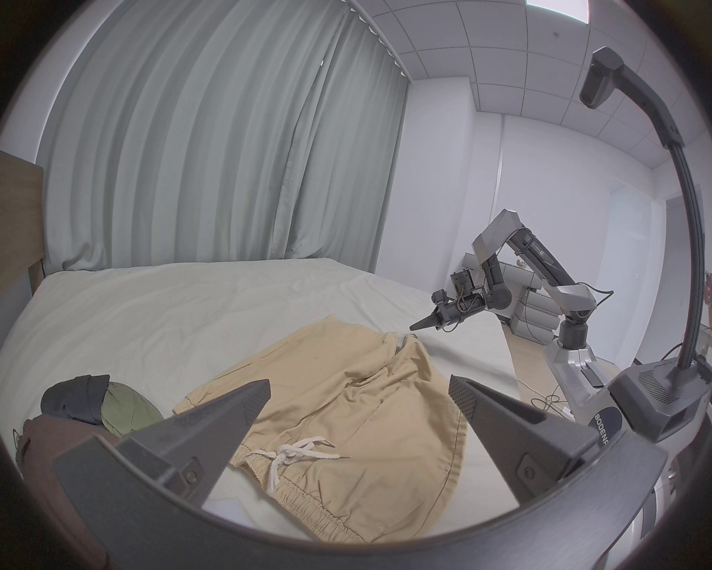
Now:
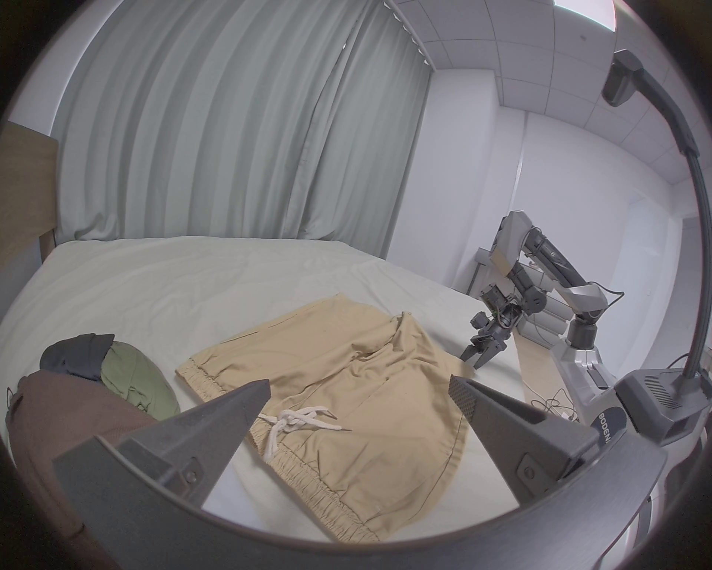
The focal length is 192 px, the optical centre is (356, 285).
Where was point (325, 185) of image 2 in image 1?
[310, 203]
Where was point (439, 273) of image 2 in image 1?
[428, 281]
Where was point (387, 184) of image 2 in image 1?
[371, 198]
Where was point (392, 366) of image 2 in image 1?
[386, 389]
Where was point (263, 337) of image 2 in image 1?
[256, 369]
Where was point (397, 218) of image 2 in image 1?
[383, 230]
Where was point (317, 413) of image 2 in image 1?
[315, 444]
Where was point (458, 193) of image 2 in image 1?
[441, 201]
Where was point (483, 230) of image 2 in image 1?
[467, 233]
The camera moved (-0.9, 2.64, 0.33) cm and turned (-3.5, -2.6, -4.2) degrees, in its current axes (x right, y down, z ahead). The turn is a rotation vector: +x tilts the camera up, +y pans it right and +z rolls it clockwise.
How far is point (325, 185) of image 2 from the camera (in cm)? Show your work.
Match in image 1: (310, 203)
Lens distortion: too large to triangulate
Depth: about 135.7 cm
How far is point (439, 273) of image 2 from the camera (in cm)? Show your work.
Match in image 1: (428, 281)
Lens distortion: small
Without the rotation = (428, 281) rotated by (3.5, 2.6, 4.2) degrees = (439, 275)
Shift in y = 275 - 273 = 2 px, too small to triangulate
Depth: about 209.8 cm
